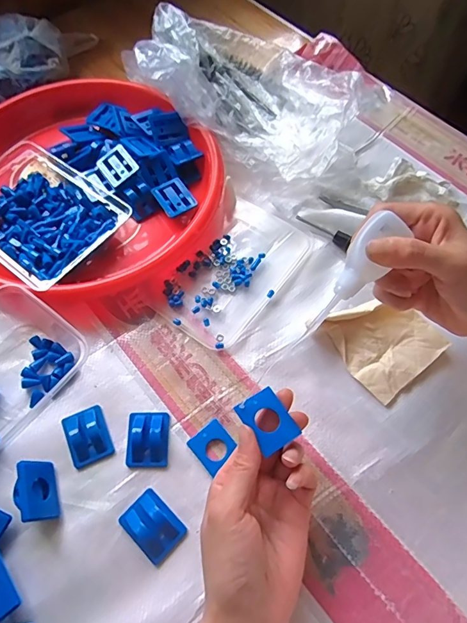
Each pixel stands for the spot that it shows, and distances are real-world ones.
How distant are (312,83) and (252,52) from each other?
125 mm

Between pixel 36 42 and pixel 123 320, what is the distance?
0.40 m

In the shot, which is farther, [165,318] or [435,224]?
[165,318]

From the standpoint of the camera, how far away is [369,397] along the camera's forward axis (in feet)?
1.25

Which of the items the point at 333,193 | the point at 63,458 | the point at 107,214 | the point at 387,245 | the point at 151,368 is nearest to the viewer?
the point at 387,245

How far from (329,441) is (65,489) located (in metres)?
0.22

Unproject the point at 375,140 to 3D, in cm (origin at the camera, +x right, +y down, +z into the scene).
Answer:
(17.2, -20.8, 52.9)

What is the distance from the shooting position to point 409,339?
398mm

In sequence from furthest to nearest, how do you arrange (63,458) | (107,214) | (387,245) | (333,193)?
(333,193) > (107,214) > (63,458) > (387,245)

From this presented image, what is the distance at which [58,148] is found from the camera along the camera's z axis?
50.2 centimetres

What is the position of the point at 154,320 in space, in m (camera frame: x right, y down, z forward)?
(-0.077, 0.008, 0.409)

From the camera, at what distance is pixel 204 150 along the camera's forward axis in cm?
48.2

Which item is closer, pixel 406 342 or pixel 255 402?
pixel 255 402

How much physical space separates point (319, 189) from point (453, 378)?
23.8cm

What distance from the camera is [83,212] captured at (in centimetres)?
44.1

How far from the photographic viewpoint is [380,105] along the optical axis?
556mm

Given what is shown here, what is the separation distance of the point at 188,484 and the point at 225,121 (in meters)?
0.39

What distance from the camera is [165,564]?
315 mm

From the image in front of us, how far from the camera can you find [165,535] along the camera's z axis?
0.32m

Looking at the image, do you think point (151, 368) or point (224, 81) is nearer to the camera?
point (151, 368)

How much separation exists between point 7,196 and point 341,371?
1.298 ft

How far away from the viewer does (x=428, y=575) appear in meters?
0.31

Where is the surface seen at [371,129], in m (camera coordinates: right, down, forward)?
(0.167, -0.221, 0.530)
